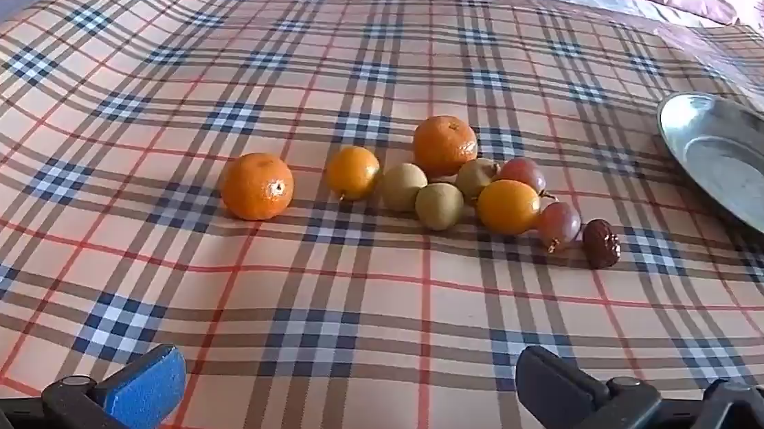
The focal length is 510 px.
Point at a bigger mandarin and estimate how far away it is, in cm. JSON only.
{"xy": [257, 184], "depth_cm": 28.7}
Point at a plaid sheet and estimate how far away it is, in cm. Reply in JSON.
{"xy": [29, 221], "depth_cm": 27.6}
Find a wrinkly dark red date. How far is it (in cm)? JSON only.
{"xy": [601, 242], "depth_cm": 27.0}
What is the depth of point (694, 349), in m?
0.213
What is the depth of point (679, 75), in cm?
47.3
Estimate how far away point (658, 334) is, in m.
0.225
